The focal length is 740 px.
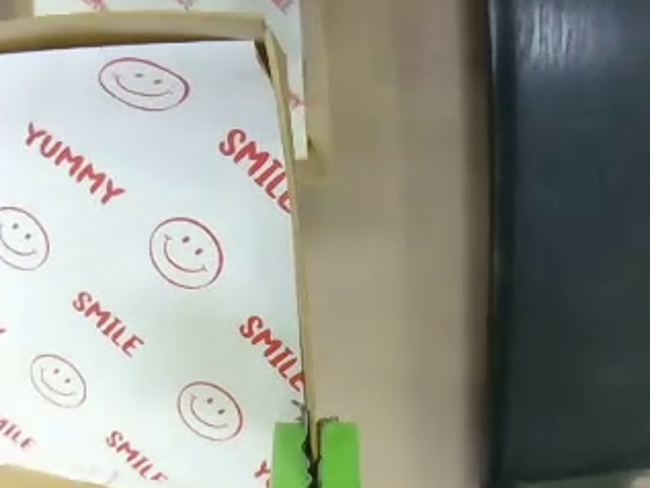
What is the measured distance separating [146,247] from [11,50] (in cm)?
4.8

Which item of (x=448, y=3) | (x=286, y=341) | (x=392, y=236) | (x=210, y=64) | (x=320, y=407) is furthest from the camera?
(x=320, y=407)

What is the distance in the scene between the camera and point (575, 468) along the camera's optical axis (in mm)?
425

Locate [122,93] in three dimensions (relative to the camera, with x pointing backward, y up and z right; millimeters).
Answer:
(-134, 29, -38)

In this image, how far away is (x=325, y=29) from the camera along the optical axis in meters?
0.34

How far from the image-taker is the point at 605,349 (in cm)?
39.3

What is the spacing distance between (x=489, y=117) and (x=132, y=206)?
229mm

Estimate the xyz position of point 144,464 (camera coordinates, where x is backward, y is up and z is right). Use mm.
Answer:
(-173, -54, -44)

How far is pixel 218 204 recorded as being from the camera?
5.56 inches

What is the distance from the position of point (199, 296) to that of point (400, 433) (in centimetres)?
29.4

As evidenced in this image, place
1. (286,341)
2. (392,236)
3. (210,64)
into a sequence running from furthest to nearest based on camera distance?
(392,236)
(286,341)
(210,64)

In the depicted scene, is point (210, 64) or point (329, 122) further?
point (329, 122)

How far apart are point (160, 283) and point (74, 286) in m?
0.02

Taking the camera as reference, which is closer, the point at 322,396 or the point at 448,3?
the point at 448,3

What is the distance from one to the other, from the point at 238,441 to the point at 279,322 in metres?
0.04

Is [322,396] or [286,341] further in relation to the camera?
[322,396]

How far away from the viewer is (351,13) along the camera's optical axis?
0.33 meters

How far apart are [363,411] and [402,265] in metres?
0.09

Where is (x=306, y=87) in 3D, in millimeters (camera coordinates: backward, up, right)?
(-344, 74, -8)

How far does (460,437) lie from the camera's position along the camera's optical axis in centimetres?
42.0

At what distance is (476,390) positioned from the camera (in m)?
0.41

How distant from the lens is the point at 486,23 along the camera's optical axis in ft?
1.05

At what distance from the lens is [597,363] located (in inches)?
15.61
